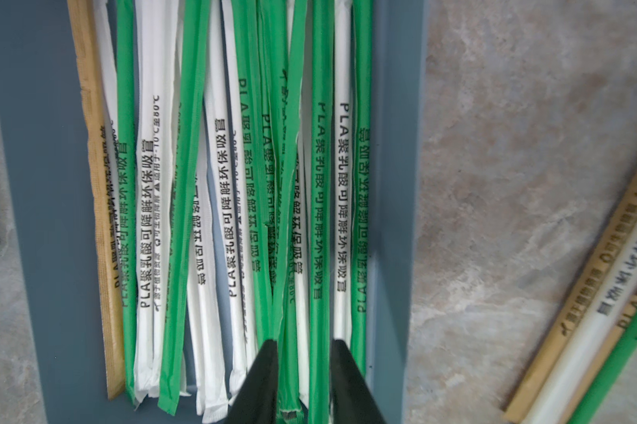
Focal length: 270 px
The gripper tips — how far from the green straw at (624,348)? About 0.154 m.
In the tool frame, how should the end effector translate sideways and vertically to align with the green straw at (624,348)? Right: 0.149 m, then down: 0.028 m.
